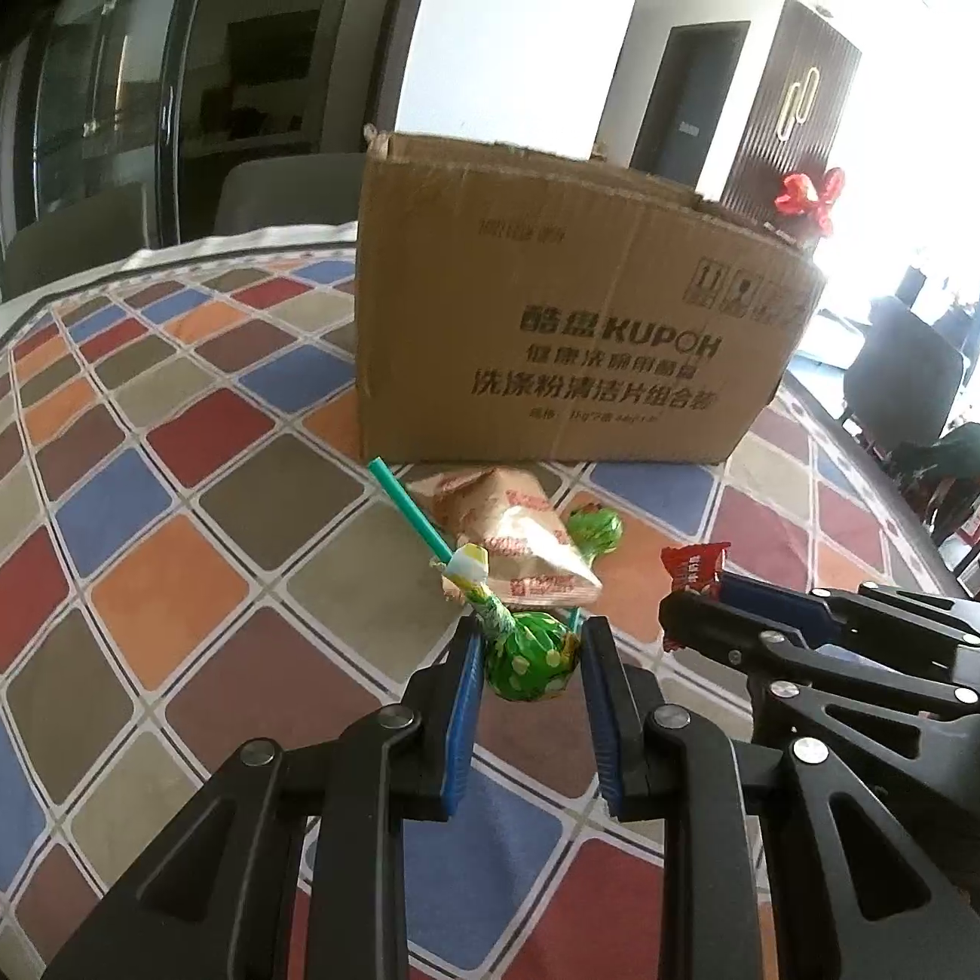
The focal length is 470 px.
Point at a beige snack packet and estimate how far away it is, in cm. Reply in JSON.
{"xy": [497, 508], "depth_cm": 17.0}
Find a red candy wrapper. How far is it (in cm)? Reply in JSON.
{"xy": [694, 566], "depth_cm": 16.8}
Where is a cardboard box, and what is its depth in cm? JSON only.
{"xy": [547, 307], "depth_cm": 17.7}
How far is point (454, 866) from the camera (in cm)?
11.8
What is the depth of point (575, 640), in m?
0.115
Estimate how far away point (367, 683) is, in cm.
15.6
